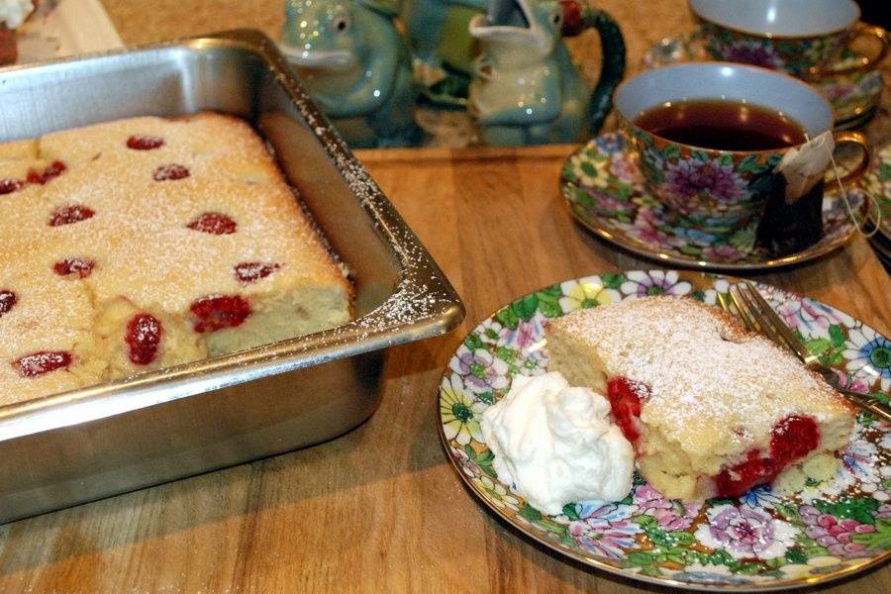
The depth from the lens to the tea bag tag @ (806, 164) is 60.9 centimeters.
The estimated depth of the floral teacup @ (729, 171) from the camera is 61.8 centimeters.
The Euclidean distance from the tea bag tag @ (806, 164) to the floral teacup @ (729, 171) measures 3.3 centimeters.
